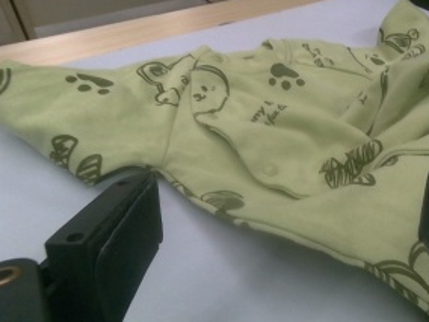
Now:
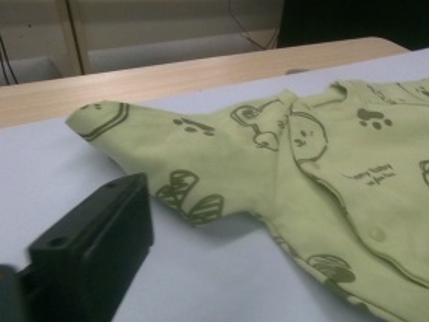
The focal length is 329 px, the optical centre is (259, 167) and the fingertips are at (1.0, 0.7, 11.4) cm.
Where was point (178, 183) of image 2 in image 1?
[61, 149]
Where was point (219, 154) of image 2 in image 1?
[109, 114]
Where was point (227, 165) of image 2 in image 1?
[116, 124]
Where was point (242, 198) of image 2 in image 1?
[126, 154]
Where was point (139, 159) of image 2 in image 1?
[20, 129]
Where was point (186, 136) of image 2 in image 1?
[75, 98]
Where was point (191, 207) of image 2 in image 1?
[75, 169]
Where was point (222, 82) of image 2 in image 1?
[149, 40]
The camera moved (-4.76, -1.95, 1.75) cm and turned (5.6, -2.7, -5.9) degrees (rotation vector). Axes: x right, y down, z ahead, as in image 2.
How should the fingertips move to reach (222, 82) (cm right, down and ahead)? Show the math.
Same point in image 1: (149, 40)
Lens distortion: small
Corrected for the turn = (149, 40) rotated by (-5.6, 2.7, 5.9) degrees = (181, 68)
Disparity in x = 181 − 222 = -41 px
Pixels from centre = 181 − 259 = -78 px
Depth = (focal length × move right − pixels from centre × move ahead) / disparity = (329 × (-4.76) − (-78) × 1.75) / (-41) = (-1566.04 − (-136.5)) / (-41) = -1429.54 / (-41) = 34.9 cm
Right of the camera = (x − centre x) × depth / focal length = (222 − 259) × 34.9 / 329 = -3.9 cm
Down from the camera = (y − centre y) × depth / focal length = (82 − 167) × 34.9 / 329 = -9.0 cm
Offset = (right, down, depth) − fingertips = (-3.9, -9.0, 34.9) − (1.0, 0.7, 11.4) = (-4.9, -9.7, 23.5) cm
Would the fingertips close on that exact spot? no
